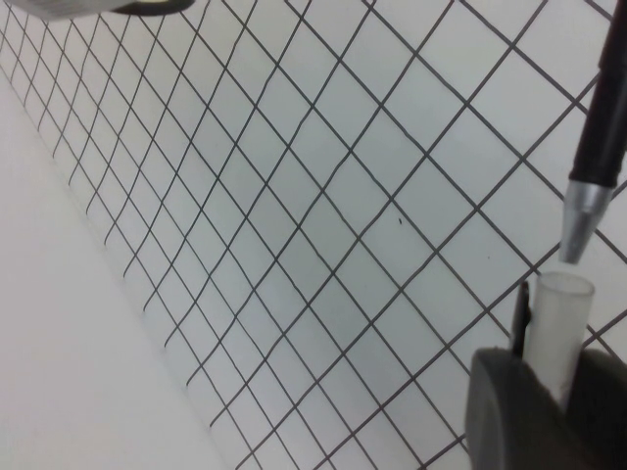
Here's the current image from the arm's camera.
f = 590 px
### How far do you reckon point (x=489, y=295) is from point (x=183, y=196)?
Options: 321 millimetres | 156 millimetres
321 millimetres

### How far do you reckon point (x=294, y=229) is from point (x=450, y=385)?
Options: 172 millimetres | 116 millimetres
172 millimetres

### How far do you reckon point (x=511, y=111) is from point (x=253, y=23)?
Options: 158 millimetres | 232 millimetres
232 millimetres

